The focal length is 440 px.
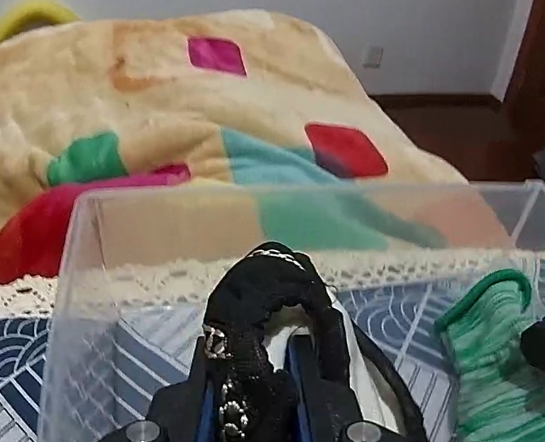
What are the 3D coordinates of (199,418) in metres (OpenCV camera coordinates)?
(-0.014, 0.039, 0.080)

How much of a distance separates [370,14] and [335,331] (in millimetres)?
1697

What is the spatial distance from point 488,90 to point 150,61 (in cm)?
205.5

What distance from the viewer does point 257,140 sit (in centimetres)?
44.0

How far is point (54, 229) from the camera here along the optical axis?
332 millimetres

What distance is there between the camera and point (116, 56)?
56.1cm

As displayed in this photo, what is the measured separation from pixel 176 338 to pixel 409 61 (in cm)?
185.4

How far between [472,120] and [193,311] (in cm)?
208.2

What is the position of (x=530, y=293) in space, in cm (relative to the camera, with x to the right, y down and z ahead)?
(13.3, 3.6, 19.5)

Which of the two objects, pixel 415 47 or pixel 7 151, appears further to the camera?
pixel 415 47

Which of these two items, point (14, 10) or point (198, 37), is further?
point (14, 10)

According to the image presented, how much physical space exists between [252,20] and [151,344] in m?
0.649

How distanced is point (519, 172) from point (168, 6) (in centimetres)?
150.8

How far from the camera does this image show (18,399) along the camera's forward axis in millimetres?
163

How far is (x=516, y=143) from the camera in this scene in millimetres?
1838

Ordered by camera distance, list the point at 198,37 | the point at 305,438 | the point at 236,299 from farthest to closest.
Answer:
the point at 198,37 → the point at 236,299 → the point at 305,438

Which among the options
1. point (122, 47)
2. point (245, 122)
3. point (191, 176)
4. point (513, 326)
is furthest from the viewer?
point (122, 47)

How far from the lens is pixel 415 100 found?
191.1 centimetres

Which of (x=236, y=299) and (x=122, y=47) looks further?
(x=122, y=47)

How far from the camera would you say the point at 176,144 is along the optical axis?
438mm

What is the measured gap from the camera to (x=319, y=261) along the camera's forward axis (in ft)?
0.852

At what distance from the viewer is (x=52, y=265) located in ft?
1.081

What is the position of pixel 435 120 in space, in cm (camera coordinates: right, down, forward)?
(74.9, -46.9, 187.7)
